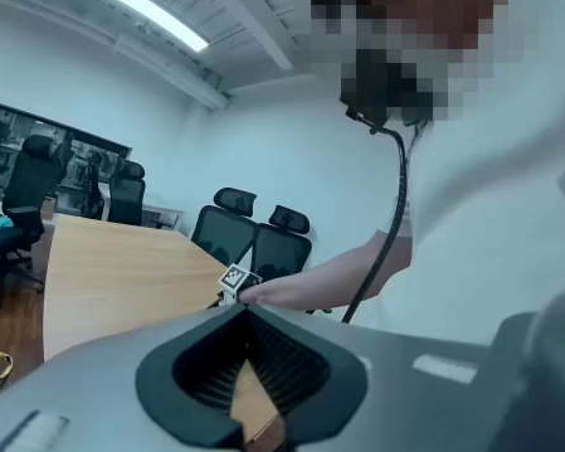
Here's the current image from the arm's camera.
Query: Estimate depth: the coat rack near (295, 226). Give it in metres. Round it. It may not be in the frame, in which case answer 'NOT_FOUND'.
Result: NOT_FOUND
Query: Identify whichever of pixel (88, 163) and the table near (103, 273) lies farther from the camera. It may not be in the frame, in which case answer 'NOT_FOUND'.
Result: Farther: pixel (88, 163)
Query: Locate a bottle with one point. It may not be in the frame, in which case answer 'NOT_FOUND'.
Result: NOT_FOUND
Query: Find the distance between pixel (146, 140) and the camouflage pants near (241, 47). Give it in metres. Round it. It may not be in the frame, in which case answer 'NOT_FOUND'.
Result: NOT_FOUND
